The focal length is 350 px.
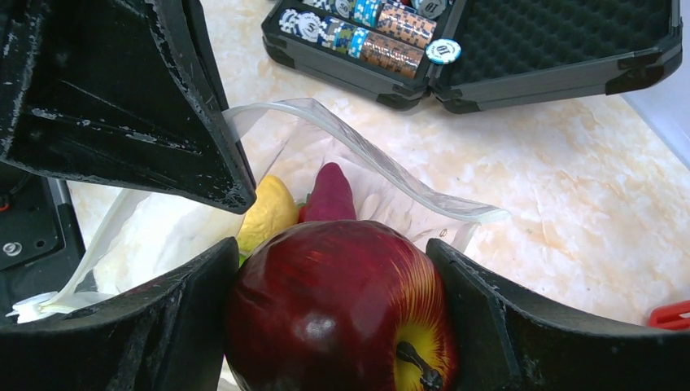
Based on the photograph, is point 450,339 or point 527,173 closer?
point 450,339

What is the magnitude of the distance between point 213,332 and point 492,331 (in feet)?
0.283

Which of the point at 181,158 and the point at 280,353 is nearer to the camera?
the point at 280,353

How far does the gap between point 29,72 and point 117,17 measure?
0.026m

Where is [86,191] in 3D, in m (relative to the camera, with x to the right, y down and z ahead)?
(-0.274, -0.006, 0.369)

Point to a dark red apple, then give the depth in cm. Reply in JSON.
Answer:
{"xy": [342, 309], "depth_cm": 9.1}

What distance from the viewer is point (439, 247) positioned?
0.138m

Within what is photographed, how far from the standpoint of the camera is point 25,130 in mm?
103

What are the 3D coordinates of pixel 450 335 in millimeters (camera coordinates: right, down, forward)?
(34, 45, 114)

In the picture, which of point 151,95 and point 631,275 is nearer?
point 151,95

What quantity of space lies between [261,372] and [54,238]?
360mm

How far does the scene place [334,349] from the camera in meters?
0.088

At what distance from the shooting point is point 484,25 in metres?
0.437

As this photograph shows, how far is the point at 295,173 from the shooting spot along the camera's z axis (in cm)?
39.4

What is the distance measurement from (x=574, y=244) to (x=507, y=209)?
0.088 meters

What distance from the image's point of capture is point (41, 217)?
0.346m

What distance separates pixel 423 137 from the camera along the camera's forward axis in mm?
441

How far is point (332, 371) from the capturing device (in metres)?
0.087
